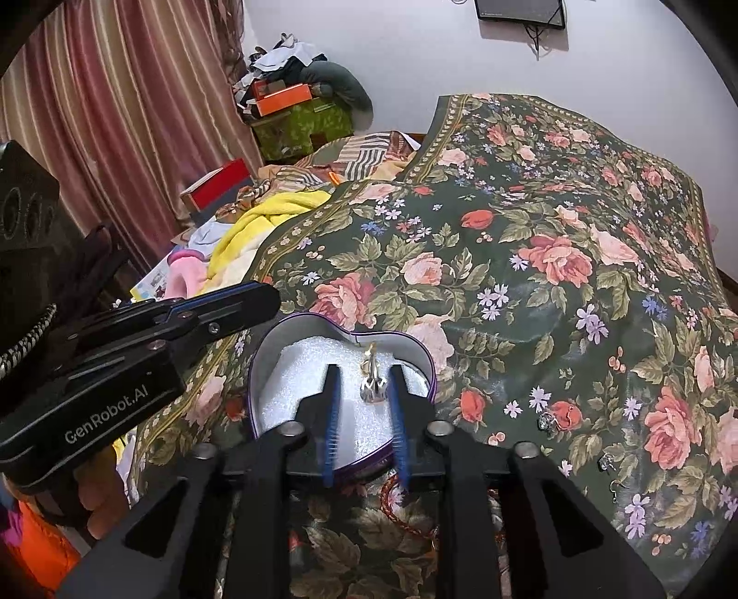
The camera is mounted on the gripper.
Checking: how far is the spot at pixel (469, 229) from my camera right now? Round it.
22 centimeters
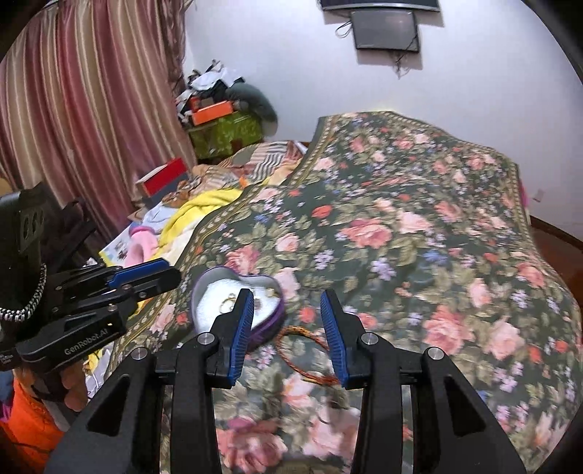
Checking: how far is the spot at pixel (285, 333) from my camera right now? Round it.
22 centimeters
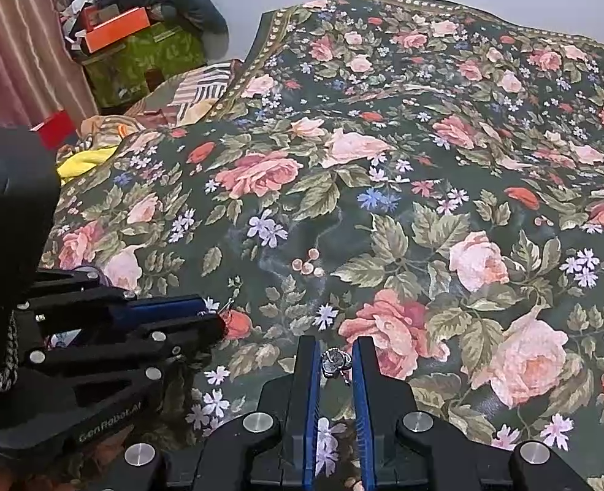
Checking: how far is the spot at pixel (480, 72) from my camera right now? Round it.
52 centimeters
